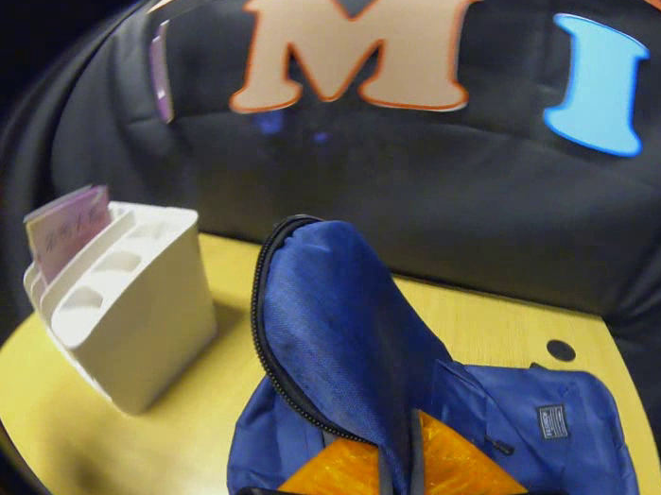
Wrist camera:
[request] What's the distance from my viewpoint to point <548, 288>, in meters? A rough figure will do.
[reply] 0.43 meters
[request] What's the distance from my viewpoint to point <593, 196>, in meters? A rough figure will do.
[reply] 0.32 meters
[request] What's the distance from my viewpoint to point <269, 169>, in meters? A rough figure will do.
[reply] 0.52 meters
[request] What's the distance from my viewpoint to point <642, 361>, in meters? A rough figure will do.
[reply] 0.32 meters
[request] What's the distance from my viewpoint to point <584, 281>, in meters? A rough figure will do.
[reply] 0.39 meters
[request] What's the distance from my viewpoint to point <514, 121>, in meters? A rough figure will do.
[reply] 0.33 meters
